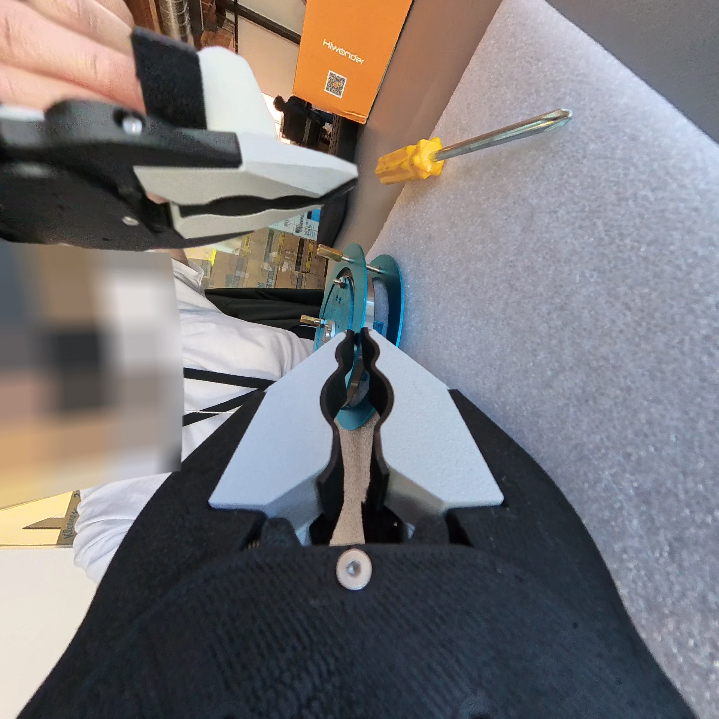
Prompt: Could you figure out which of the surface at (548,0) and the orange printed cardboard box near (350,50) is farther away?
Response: the orange printed cardboard box near (350,50)

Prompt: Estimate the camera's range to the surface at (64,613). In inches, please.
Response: 69.9 in

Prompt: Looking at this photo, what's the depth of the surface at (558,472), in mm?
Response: 69 mm

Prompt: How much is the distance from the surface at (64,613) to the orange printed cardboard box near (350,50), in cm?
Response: 289.9 cm

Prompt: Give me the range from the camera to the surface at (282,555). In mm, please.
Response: 52 mm

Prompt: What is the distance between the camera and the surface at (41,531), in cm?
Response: 197.1 cm

